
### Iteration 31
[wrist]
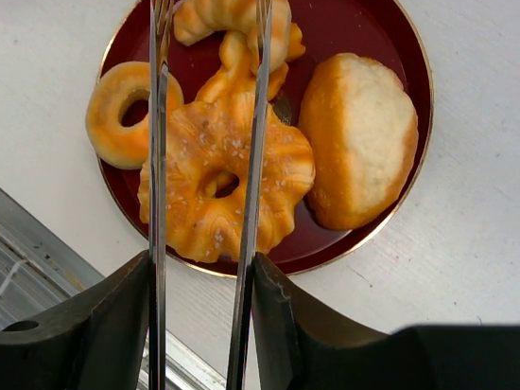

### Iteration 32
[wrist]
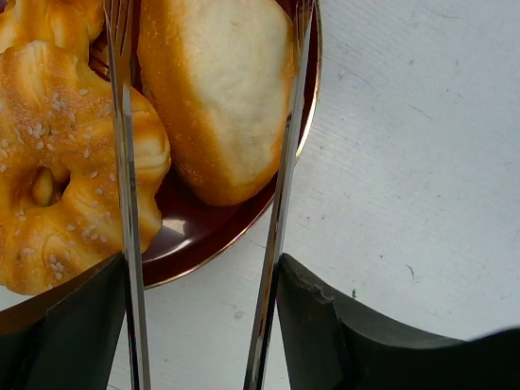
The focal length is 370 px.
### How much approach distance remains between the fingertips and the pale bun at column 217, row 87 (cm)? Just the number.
8.7

